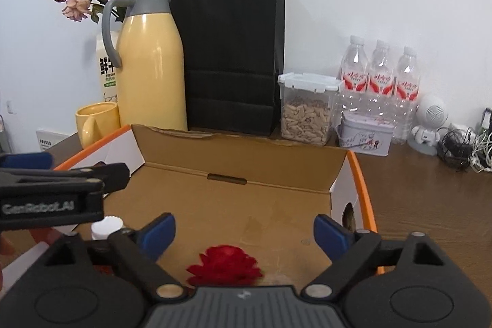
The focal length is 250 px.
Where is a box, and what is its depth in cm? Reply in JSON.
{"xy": [308, 96], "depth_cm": 45.4}
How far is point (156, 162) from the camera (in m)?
0.39
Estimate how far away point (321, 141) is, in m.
0.48
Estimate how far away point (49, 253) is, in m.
0.06
